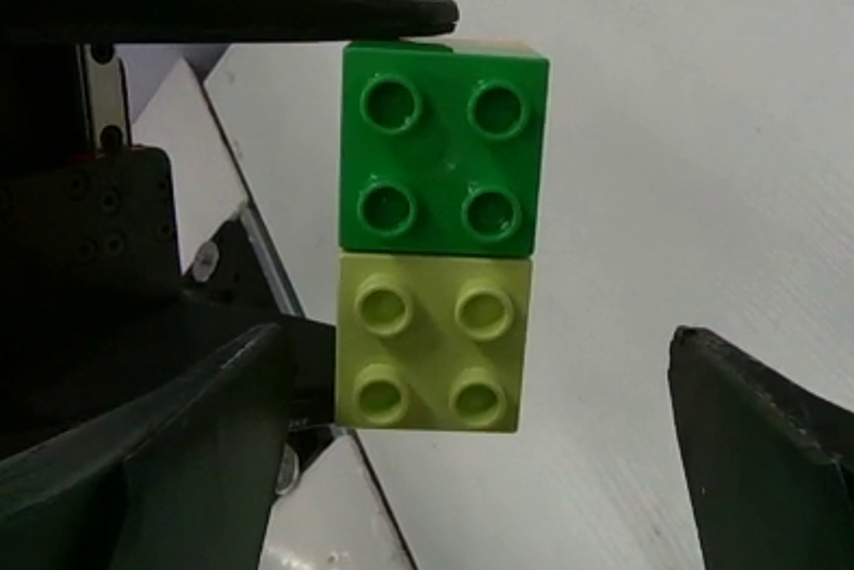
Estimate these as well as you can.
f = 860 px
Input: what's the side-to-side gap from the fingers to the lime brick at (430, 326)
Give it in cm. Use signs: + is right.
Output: -0.8
